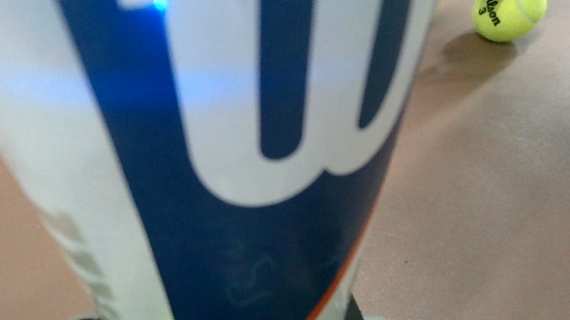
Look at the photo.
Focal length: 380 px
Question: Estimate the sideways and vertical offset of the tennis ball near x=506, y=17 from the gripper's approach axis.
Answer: 27.8 centimetres right; 20.0 centimetres up

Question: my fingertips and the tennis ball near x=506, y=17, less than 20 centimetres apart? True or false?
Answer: False

